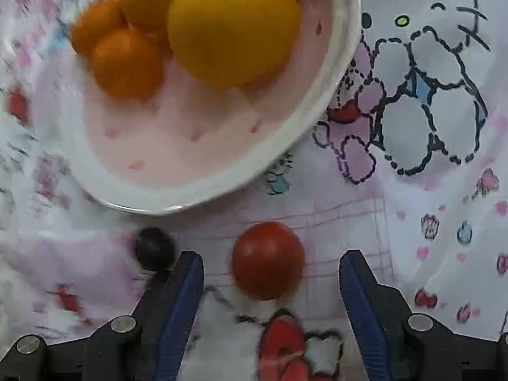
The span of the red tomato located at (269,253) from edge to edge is 1.2 inches.
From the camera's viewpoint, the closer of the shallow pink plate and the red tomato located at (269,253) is the red tomato.
